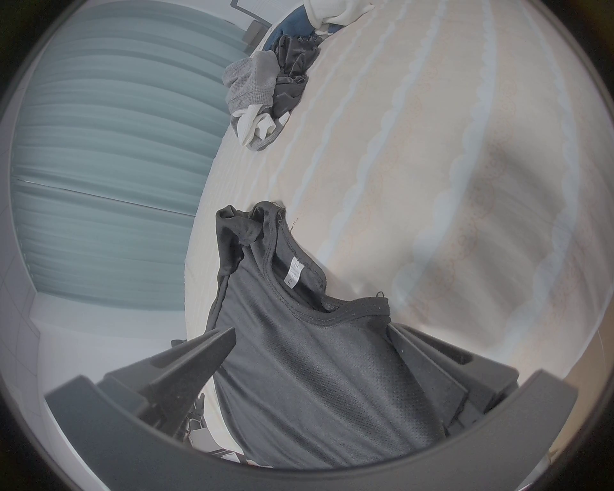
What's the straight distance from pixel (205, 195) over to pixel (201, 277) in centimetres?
Straight-line distance, pixel (205, 195) to pixel (201, 277): 60.5 centimetres.
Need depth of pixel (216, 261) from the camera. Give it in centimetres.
In this image, the depth of pixel (216, 261) is roughly 42.6 centimetres.
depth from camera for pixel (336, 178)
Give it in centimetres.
Looking through the camera, pixel (336, 178) is about 15.6 centimetres away.
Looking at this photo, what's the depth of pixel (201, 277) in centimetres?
Pixel (201, 277) sits 57.4 centimetres from the camera.
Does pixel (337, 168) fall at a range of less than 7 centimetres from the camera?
No
